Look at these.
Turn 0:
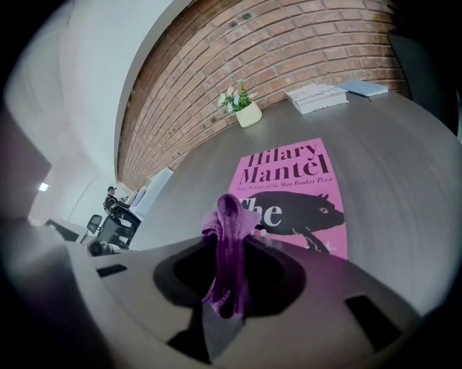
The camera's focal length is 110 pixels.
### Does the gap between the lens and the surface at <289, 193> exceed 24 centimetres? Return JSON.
{"value": false}

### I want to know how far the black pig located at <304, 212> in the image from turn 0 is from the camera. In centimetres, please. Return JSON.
{"value_cm": 10.0}

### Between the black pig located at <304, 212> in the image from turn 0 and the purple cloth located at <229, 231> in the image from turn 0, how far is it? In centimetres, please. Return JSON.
{"value_cm": 8.0}

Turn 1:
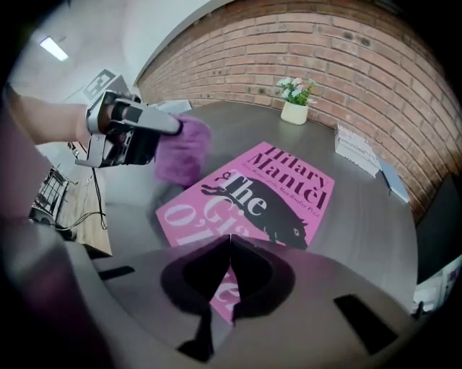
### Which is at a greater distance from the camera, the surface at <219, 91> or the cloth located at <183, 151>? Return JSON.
{"value": "surface at <219, 91>"}

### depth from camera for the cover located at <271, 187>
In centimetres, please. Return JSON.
{"value_cm": 14.8}

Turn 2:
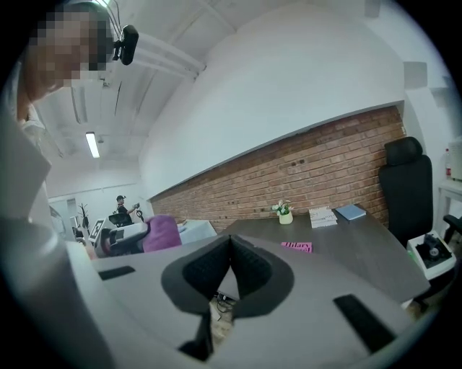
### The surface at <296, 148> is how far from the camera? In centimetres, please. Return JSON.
{"value_cm": 80.1}

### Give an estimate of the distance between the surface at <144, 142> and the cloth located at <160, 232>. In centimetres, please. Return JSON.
{"value_cm": 370.7}

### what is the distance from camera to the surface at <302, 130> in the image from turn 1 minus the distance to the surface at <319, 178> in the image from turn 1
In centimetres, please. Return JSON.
{"value_cm": 18.6}

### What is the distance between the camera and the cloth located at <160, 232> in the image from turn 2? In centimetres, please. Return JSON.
{"value_cm": 18.0}

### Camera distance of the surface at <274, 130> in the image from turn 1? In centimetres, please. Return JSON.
{"value_cm": 33.1}

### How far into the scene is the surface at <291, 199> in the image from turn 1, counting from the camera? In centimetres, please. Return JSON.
{"value_cm": 13.4}

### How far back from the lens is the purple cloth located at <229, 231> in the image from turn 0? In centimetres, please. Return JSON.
{"value_cm": 9.4}

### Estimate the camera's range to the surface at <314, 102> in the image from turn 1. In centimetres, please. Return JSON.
{"value_cm": 31.3}

